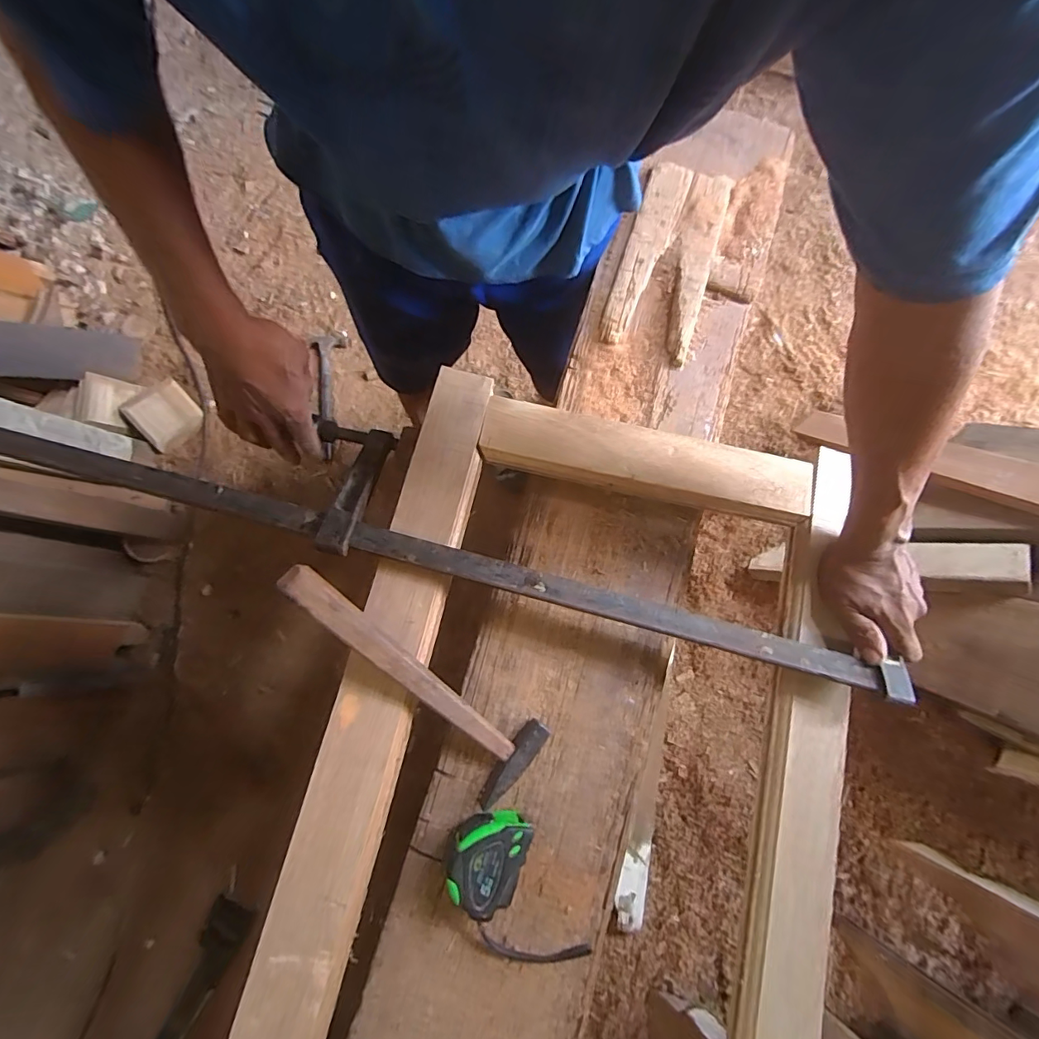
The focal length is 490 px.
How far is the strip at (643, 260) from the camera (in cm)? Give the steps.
Opposite edges: (675, 165), (614, 345)
Physical span ~ 23.5 cm
Span in the image = sqrt((675 - 614)**2 + (345 - 165)**2) = 190 px
Distance from the camera = focal length * physical span / span in the image = 490 * 23.5 / 190 = 60.6 cm
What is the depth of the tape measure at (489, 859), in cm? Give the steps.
Opposite edges: (516, 809), (476, 922)
Physical span ~ 10.8 cm
Span in the image = sqrt((516 - 476)**2 + (922 - 809)**2) = 120 px
Distance from the camera = focal length * physical span / span in the image = 490 * 10.8 / 120 = 44.1 cm
